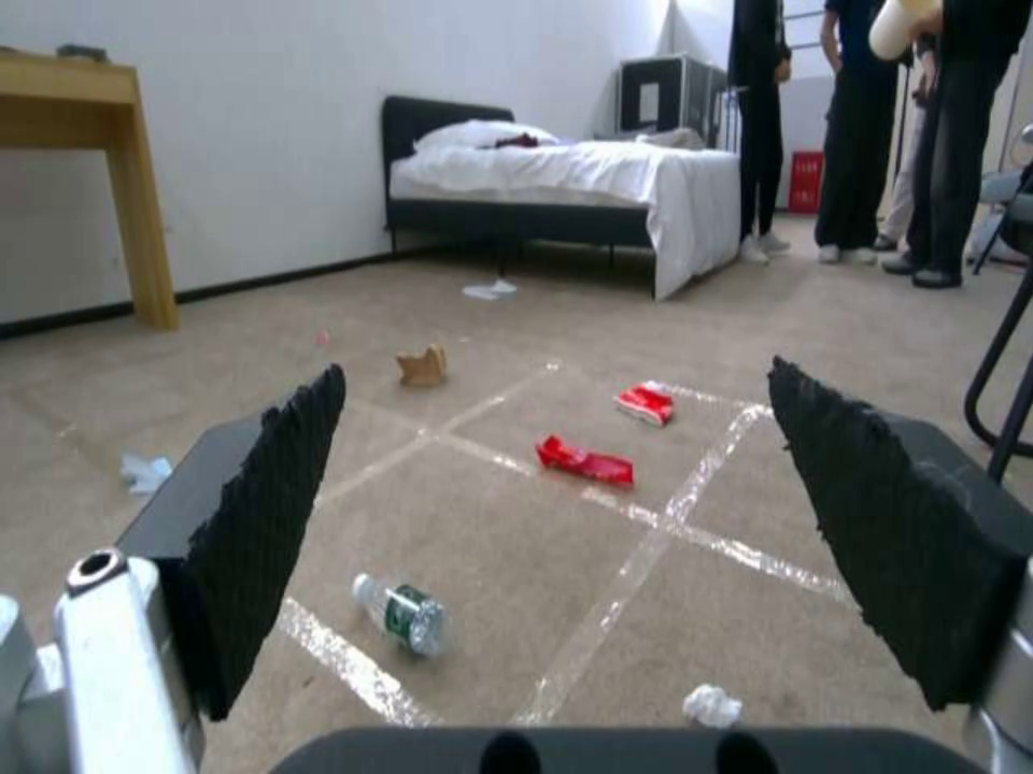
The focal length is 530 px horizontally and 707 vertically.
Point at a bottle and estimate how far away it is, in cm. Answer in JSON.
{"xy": [404, 611], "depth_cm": 71.4}
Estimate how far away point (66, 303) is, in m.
2.28
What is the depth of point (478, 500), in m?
1.07
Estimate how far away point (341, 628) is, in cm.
77.8
